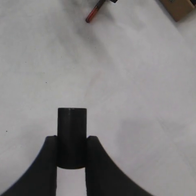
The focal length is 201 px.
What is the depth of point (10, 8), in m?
0.370
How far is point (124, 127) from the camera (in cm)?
36.6
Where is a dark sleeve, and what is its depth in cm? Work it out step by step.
Position in the image: (72, 123)
Edges: (71, 168), (72, 108)
Apparent span = sqrt((72 - 71)^2 + (168 - 108)^2) = 60 px
True span: about 3.2 cm
Distance from the camera = focal length * true span / apparent span = 201 * 3.2 / 60 = 10.7 cm
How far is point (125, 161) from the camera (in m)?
0.359
